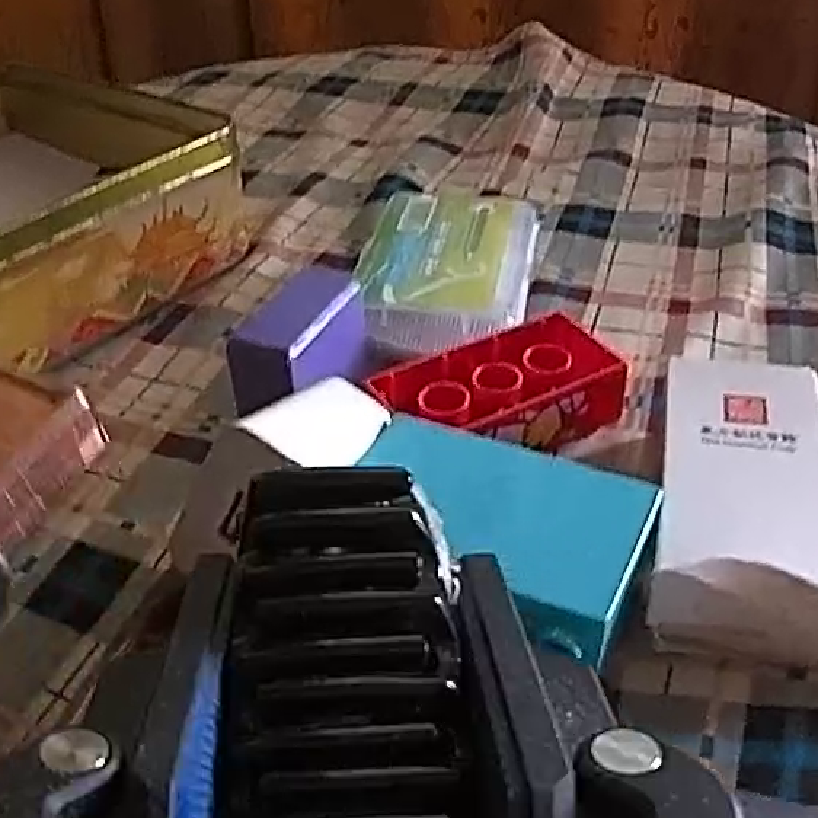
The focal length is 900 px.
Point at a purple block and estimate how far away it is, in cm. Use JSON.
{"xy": [309, 336], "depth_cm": 22.2}
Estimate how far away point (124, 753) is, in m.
0.076
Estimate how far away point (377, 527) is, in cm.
11.0
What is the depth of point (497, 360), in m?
0.241
